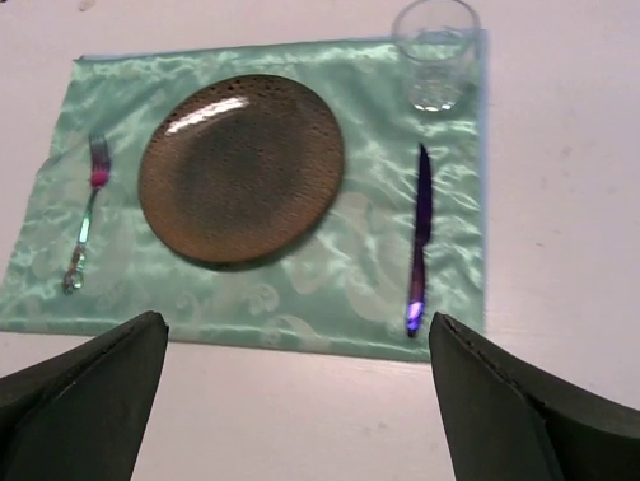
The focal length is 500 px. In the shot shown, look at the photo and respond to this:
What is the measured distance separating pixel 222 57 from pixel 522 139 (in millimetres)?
387

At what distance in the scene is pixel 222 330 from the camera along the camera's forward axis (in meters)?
0.52

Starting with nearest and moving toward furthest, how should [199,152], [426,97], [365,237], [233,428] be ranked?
1. [233,428]
2. [365,237]
3. [426,97]
4. [199,152]

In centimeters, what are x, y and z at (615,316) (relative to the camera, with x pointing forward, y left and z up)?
(45.2, -27.1, -6.9)

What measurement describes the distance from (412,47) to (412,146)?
0.12m

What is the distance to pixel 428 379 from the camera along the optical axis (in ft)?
1.52

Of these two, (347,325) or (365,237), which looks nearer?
(347,325)

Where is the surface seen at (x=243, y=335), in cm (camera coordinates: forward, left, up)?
(51.2, 7.9, -9.8)

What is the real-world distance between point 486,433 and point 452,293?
0.40 metres

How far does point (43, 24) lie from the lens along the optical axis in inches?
30.07

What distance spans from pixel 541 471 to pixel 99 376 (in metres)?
0.09

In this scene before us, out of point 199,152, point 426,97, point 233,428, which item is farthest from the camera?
point 199,152

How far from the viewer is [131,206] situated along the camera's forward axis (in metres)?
0.60

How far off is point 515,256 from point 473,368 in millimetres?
414

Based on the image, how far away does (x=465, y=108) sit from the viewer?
56.5 centimetres

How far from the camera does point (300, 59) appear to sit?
63.6 cm

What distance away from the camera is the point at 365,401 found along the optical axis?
18.38 inches

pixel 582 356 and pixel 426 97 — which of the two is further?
pixel 426 97

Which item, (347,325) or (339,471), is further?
(347,325)

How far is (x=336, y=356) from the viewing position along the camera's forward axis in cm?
48.8

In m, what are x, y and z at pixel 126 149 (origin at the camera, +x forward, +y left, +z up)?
(0.639, 0.246, 0.115)

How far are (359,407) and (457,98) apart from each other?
1.161ft

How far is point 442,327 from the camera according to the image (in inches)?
5.47
